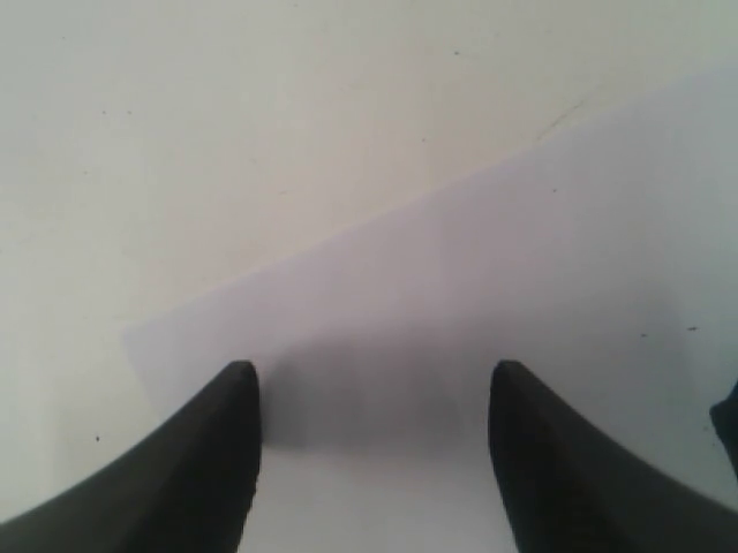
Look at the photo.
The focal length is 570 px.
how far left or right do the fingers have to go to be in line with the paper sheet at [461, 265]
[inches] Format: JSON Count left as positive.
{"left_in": -0.8}
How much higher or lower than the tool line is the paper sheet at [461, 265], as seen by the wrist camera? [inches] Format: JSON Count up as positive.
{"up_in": 0.8}
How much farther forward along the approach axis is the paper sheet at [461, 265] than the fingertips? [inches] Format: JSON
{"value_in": 1.0}
